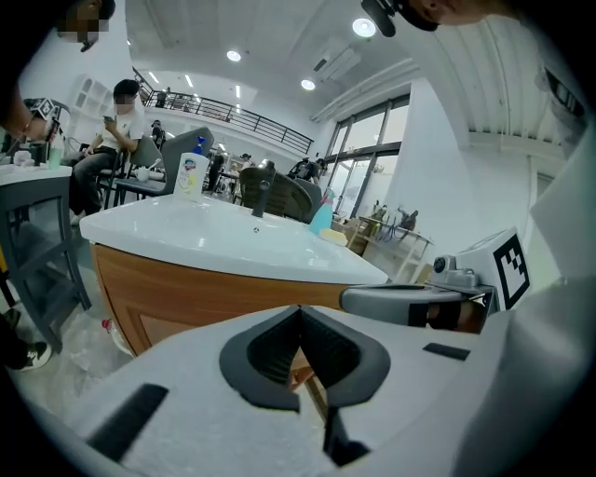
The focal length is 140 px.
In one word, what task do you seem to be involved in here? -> Cleaning
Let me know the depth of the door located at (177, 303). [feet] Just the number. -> 0.5
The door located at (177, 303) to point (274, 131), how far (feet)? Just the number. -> 20.9
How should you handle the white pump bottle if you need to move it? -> Grip its body, keep it upright, avoid pressing the pump.
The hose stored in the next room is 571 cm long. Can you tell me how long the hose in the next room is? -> The hose in the next room is 571 cm long.
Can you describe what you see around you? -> I'm facing a white washbasin on a wood-look cabinet, with bottles standing on it, in a bright, high-ceilinged room. A person sits on a chair to the left, and other people are partly visible at the edges. Tall windows and a railed upper level are in the background.
